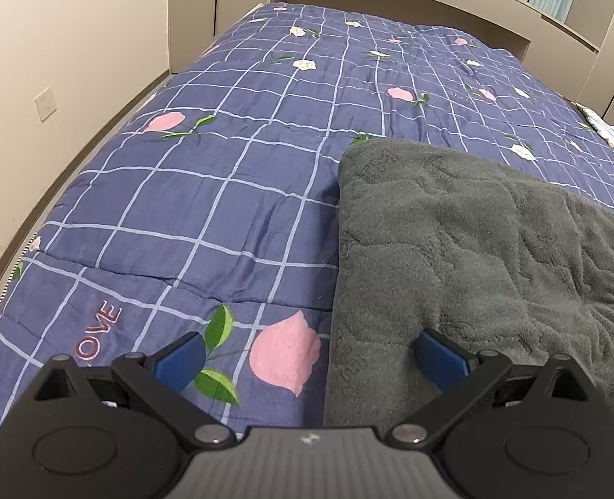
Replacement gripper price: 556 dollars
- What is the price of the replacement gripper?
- The replacement gripper costs 556 dollars.
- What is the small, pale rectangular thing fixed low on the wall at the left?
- It is a wall outlet plate.
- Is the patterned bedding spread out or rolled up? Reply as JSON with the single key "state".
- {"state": "spread out"}
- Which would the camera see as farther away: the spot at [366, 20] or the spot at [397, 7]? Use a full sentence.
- Between the spot at [366, 20] and the spot at [397, 7], the more distant from the lens is the spot at [397, 7].
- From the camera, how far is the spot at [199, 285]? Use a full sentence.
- Along the camera's viewing axis, the spot at [199, 285] is 8.4 inches out.
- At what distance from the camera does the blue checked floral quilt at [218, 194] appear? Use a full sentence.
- The distance from the camera to the blue checked floral quilt at [218, 194] is 10.4 inches.
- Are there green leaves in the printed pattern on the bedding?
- Yes, there are.
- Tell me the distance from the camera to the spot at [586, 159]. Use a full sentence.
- Along the camera's viewing axis, the spot at [586, 159] is 19.1 inches out.
